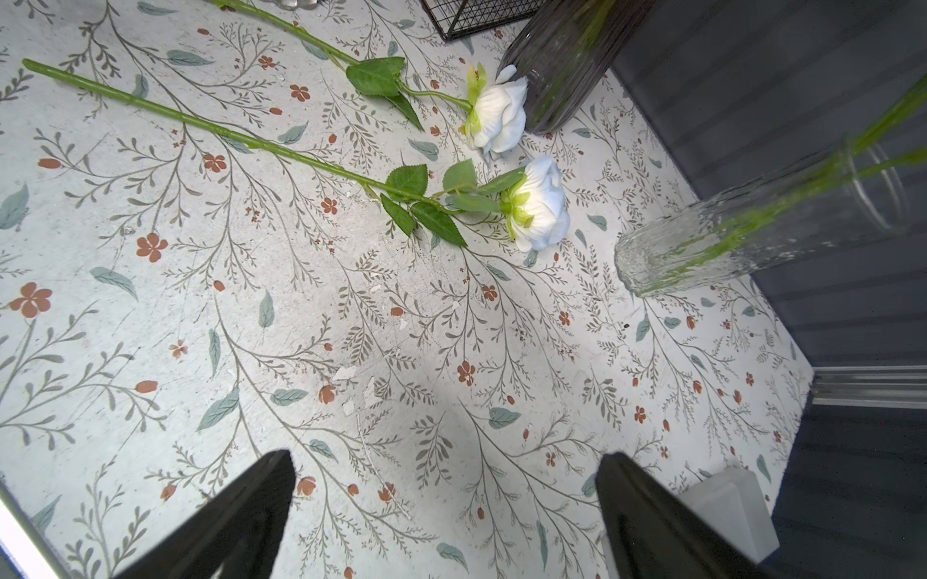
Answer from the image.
how far should the hand go to the side and up or down to be in front of the outer loose rose @ [539, 203]
8.0 cm to the right and 1.6 cm up
If I want the jaws centered on the inner loose rose @ [498, 115] vertically in the wrist view, how far up or down do I go?
8.4 cm up
The inner loose rose @ [498, 115], left or right of the fingertips, and how much?
4.3 cm to the right
Tell me the distance from the camera to the outer loose rose @ [539, 203].
30.0 cm
